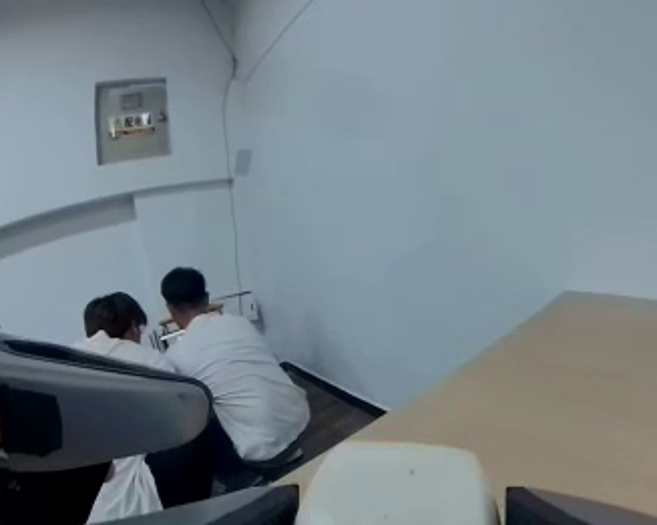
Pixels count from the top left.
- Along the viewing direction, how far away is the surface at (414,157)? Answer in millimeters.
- 919 mm
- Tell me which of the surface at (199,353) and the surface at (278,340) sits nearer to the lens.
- the surface at (199,353)
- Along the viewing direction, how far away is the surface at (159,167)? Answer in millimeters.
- 1807 mm
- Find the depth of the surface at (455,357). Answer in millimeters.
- 886 mm
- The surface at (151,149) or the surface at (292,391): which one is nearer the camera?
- the surface at (292,391)
